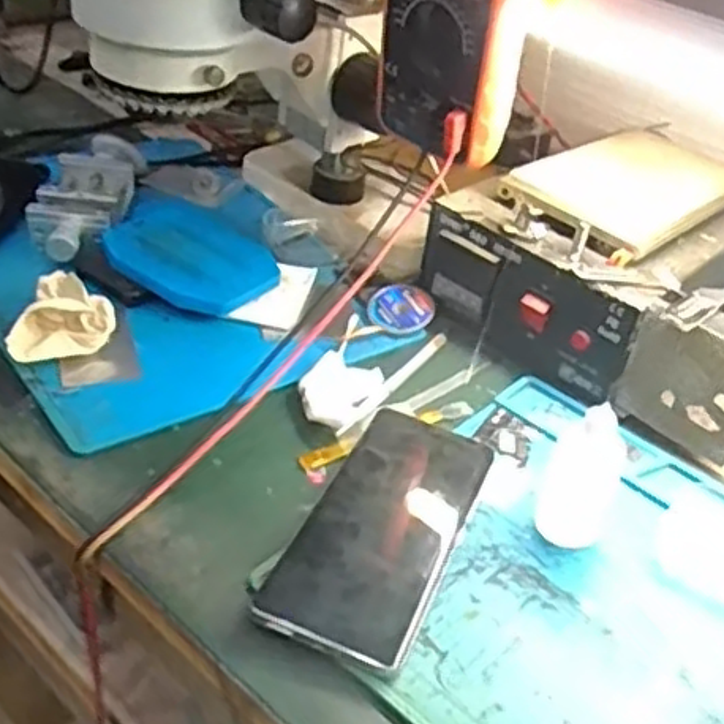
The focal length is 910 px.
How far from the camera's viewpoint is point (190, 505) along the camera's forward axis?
0.489m

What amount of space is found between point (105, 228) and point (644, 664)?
0.448m

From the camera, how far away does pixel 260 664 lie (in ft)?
1.369

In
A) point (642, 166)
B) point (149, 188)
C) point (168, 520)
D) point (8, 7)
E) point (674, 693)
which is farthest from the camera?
point (8, 7)

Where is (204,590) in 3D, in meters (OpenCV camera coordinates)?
(-0.073, 0.107, 0.439)

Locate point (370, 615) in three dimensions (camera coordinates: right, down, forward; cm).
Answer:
(0.4, 11.6, 42.6)

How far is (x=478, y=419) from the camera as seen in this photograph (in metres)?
0.560

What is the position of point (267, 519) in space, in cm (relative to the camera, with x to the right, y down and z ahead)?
(-4.8, 8.1, 47.9)

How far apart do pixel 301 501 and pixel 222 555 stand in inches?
2.10

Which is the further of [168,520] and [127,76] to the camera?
[127,76]

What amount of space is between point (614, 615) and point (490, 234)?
0.253m

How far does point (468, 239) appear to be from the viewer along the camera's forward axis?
0.600 metres

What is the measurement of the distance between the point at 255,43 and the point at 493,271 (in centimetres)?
20.6

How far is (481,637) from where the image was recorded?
43.3 centimetres

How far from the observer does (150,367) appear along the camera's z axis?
0.574m

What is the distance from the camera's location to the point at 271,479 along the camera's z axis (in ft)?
1.660

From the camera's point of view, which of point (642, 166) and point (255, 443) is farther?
point (642, 166)

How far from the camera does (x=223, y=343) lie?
58.9 centimetres

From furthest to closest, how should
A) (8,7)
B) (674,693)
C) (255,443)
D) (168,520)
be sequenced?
(8,7)
(255,443)
(168,520)
(674,693)

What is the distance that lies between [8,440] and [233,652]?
0.182 metres

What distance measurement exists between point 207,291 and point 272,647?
27.1 cm

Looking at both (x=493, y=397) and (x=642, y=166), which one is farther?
(x=642, y=166)

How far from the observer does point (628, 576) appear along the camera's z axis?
0.468 meters
